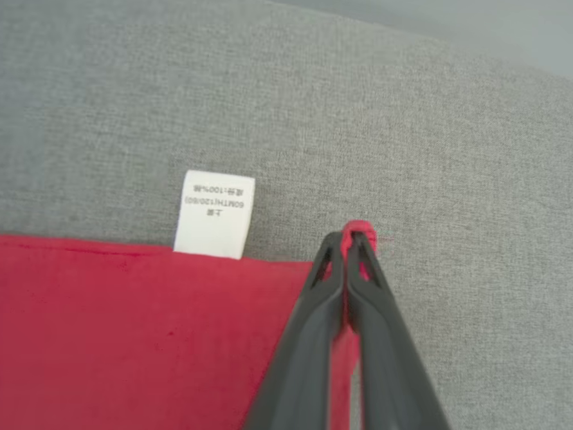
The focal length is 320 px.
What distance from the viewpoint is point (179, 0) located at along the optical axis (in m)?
0.185

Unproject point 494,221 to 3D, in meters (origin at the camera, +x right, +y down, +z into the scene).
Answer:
(0.120, 0.004, 0.168)

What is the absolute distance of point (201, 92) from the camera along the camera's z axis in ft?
0.556

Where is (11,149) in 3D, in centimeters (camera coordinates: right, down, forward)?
(-12.2, -2.9, 15.6)

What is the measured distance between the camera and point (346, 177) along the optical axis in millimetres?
165

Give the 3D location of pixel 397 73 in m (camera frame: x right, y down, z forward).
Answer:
(0.067, -0.087, 0.185)

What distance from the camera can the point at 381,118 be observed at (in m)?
0.176

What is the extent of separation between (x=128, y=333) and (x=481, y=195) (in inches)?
7.44

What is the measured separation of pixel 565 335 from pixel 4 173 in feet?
0.975

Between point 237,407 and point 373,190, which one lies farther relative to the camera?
point 373,190

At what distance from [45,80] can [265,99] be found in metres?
0.105

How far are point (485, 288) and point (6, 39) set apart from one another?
10.94 inches

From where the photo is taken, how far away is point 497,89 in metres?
0.192

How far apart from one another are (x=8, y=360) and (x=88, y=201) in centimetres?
6.8

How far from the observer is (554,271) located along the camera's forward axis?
0.544ft

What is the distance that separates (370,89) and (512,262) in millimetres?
129

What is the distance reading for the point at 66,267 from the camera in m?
0.145

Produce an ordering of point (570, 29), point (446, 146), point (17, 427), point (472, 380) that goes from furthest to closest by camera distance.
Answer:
point (570, 29) → point (446, 146) → point (472, 380) → point (17, 427)

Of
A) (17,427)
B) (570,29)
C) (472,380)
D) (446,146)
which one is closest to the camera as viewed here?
(17,427)

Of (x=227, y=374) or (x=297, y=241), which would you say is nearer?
(x=227, y=374)

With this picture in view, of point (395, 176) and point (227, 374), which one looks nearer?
point (227, 374)

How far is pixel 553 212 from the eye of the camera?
0.570 ft

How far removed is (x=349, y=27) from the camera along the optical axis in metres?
0.190
